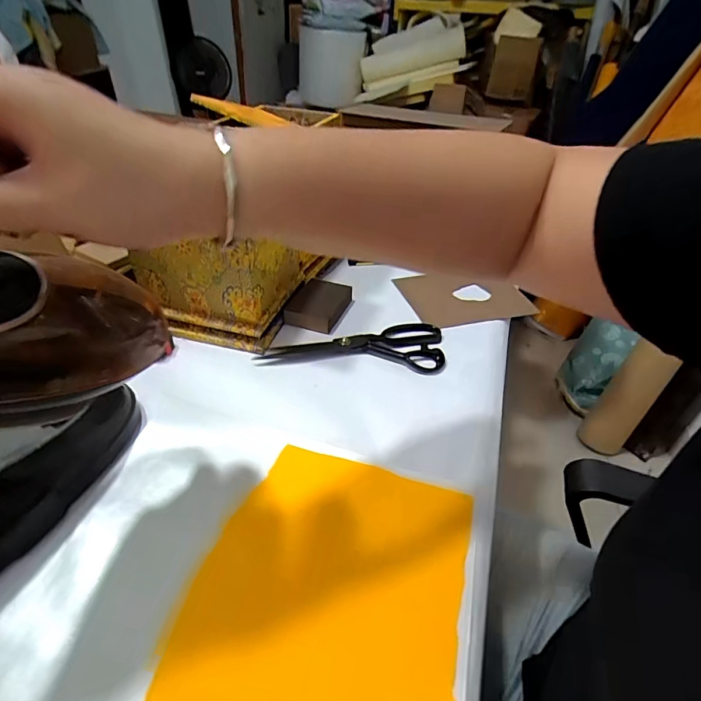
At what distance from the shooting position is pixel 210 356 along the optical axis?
0.547m

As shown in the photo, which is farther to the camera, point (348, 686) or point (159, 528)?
point (159, 528)

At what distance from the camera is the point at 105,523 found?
1.200ft

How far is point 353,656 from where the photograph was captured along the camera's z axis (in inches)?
12.27

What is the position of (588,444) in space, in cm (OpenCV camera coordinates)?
(76.1, 29.9, 136.0)

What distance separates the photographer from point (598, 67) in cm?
197.0

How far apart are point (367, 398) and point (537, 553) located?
269 mm

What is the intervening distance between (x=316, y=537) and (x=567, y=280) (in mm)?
284

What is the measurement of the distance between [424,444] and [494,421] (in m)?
0.093

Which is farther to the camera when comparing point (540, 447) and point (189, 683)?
point (540, 447)

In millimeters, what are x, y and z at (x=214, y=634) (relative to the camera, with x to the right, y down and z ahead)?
(-100, 208, 312)

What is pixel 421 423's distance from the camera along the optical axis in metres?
0.467

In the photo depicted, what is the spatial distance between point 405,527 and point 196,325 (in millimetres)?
372

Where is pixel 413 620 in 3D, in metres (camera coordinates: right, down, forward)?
(0.048, 0.209, 0.329)

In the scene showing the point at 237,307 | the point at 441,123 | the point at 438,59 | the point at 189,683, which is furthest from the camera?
the point at 438,59

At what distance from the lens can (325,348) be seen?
0.560m

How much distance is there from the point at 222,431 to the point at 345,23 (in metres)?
2.485

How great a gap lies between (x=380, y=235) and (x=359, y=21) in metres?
2.463

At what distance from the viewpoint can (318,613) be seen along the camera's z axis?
32.9cm

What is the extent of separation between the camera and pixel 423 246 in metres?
0.294

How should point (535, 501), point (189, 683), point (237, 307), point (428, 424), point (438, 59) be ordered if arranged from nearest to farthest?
1. point (189, 683)
2. point (428, 424)
3. point (237, 307)
4. point (535, 501)
5. point (438, 59)

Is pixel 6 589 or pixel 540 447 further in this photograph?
pixel 540 447

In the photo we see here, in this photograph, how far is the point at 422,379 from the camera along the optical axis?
53.2 cm
